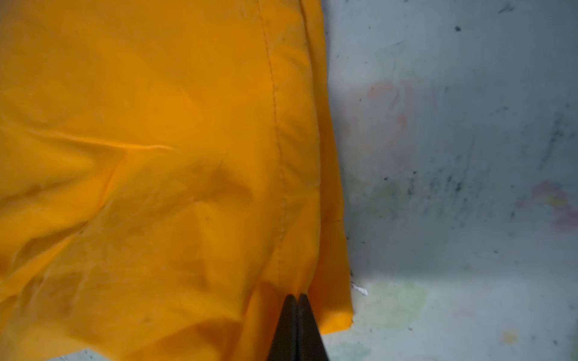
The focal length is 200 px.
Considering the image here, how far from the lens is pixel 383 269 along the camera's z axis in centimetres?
11.5

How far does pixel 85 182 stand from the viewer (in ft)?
0.397

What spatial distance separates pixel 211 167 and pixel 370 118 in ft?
0.289

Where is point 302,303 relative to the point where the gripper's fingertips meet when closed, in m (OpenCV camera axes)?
(0.005, -0.005, -0.009)

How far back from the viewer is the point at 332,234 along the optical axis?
0.112 meters

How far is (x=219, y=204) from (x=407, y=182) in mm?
100

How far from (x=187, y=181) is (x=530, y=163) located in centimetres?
17.5

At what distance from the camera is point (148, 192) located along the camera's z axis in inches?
4.52

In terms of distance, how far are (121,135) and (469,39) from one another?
0.620 ft

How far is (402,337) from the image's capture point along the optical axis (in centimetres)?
11.8

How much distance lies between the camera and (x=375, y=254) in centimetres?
11.5

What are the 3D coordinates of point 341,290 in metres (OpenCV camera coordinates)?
(0.027, 0.054, 0.114)

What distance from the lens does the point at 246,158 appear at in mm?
107

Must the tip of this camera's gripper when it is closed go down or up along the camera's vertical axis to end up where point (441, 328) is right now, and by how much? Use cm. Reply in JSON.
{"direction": "down", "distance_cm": 2.4}

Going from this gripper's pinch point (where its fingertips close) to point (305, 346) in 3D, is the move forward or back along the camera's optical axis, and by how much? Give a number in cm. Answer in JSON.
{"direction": "back", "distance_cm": 2.9}

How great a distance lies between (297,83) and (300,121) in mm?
17

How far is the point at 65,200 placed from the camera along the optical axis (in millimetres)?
122

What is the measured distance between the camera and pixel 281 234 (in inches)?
4.11

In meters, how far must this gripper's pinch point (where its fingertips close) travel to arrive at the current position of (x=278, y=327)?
0.022

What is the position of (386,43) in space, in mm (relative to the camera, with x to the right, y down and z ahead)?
(47, -67, 102)

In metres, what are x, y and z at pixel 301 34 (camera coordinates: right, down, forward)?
(0.004, -0.070, 0.099)

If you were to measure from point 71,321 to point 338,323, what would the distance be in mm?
147
